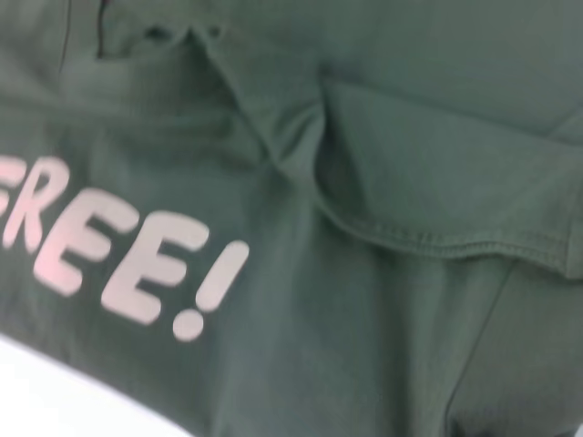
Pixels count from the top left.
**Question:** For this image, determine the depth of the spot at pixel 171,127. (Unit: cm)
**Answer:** roughly 28.4 cm

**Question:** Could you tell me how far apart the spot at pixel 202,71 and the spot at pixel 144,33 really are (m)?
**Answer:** roughly 0.047 m

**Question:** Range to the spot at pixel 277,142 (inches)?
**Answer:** roughly 10.5 in

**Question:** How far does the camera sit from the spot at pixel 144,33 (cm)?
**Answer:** roughly 30.8 cm

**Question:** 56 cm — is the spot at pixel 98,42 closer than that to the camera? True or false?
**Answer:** true

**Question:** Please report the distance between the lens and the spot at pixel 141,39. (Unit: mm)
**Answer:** roughly 307 mm

